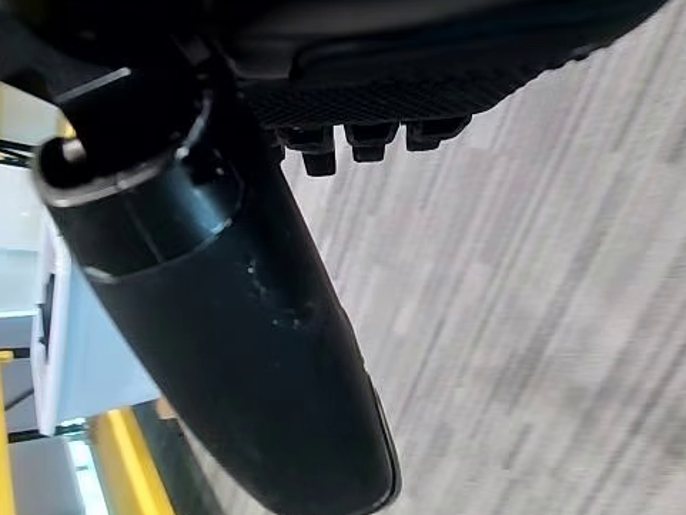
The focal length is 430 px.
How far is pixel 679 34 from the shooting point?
1.643 ft

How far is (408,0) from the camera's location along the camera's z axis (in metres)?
0.05

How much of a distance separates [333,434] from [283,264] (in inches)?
1.42

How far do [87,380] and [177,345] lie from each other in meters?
1.20

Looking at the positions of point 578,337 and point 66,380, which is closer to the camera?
point 578,337

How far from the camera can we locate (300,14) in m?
0.05

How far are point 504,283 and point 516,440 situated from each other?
0.22 meters

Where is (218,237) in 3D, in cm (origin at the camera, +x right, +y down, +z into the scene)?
(-1.9, -0.3, 6.4)

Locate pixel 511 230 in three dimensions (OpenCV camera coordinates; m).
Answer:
(0.238, -0.039, 0.633)

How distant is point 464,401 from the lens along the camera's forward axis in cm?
67.8

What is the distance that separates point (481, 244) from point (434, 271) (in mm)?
95

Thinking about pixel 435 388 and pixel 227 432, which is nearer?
pixel 227 432

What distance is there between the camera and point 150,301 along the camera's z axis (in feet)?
0.22

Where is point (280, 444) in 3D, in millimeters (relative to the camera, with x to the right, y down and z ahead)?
(-12, 35, 80)

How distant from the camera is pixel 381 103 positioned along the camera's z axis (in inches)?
3.10

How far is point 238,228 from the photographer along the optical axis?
0.07 m

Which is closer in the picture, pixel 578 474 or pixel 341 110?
pixel 341 110

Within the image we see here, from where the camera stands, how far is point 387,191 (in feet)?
2.70

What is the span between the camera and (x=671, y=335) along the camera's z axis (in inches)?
19.54

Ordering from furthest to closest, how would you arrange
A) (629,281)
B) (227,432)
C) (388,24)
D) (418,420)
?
1. (418,420)
2. (629,281)
3. (227,432)
4. (388,24)

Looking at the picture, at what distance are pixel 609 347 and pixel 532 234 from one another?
17.0 centimetres

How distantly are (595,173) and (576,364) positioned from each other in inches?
9.49

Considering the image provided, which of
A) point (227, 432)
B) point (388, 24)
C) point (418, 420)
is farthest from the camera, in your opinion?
point (418, 420)
